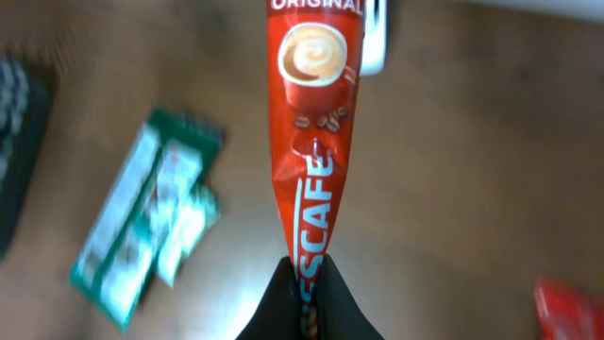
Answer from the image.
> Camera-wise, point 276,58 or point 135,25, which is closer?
I'd say point 276,58.
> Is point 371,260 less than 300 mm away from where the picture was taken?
no
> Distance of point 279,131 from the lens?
About 81 mm from the camera.
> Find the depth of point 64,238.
The depth is 492 mm.
